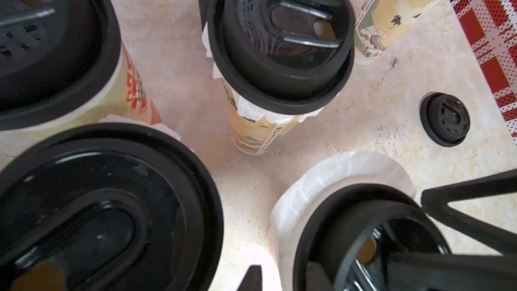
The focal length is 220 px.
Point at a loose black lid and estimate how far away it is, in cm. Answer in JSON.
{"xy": [444, 119], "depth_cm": 35.8}
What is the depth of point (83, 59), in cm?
9.9
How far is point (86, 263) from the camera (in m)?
0.077
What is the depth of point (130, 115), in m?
0.149
